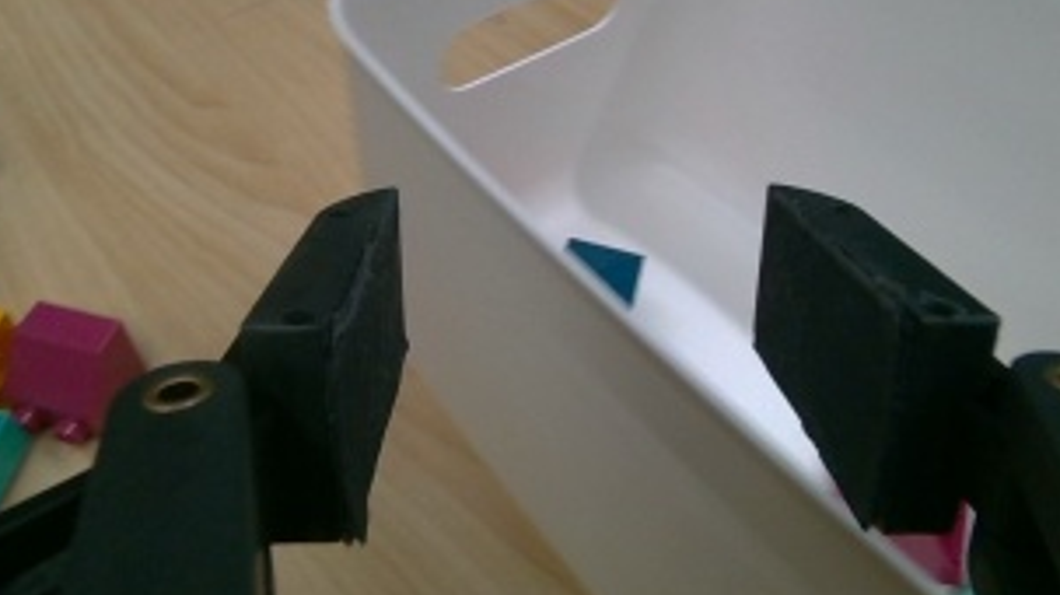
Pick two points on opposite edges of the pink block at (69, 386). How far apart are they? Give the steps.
Physical size ≈ 4.2 cm
Opposite edges: (57, 437), (88, 311)
Size in pixels = √((88 - 57)² + (437 - 311)²) = 130 px
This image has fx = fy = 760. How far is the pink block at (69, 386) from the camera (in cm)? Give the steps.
Depth = focal length · physical size / size in pixels = 760 · 4.2 / 130 = 24.6 cm
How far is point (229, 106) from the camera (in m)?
0.374
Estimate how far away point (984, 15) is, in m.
0.235
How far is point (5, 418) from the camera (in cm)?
23.6
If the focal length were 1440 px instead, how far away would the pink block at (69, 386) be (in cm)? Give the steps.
Depth = focal length · physical size / size in pixels = 1440 · 4.2 / 130 = 46.5 cm
